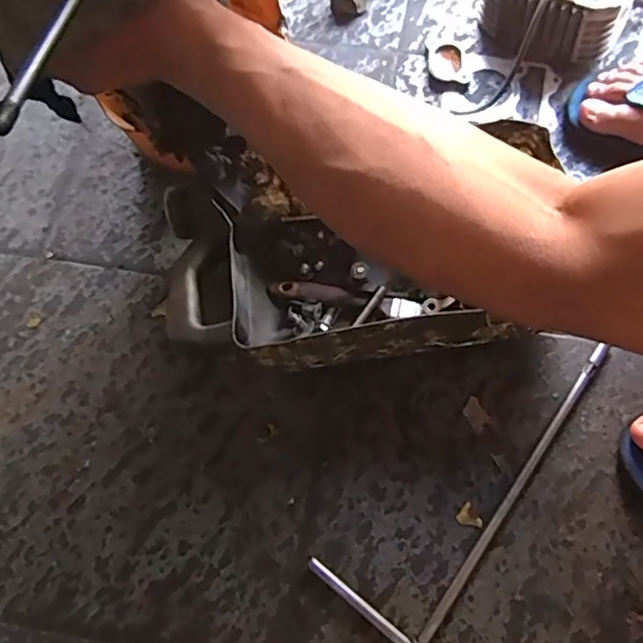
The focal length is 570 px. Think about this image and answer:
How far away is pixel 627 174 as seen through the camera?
0.708 feet

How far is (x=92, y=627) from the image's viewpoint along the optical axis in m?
0.457

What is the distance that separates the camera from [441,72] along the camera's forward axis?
588 mm

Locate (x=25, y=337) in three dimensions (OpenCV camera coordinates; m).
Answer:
(-0.264, 0.014, 0.548)

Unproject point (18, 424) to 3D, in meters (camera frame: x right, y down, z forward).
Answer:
(-0.255, 0.088, 0.521)

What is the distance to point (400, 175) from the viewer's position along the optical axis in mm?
254

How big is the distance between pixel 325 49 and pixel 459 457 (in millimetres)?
459

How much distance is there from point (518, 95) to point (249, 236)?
1.026ft

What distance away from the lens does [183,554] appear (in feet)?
1.531

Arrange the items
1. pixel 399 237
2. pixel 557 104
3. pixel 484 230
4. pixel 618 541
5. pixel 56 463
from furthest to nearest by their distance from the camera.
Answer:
pixel 557 104, pixel 56 463, pixel 618 541, pixel 399 237, pixel 484 230

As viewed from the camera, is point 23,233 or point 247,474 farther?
point 23,233

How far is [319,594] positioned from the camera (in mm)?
444

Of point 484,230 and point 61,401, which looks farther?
point 61,401

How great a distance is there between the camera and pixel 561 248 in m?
0.226

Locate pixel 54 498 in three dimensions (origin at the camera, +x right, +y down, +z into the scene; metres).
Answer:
(-0.215, 0.144, 0.495)

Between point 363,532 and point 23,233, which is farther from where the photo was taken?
point 23,233

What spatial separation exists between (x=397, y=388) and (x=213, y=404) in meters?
0.160

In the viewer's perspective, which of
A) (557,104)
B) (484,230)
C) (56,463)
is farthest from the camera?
(557,104)

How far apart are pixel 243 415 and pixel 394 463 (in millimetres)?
135

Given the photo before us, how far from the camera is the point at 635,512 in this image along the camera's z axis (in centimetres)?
43.5

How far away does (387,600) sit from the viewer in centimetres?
43.3

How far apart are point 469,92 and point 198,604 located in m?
0.536

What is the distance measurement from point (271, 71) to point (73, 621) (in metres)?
0.425
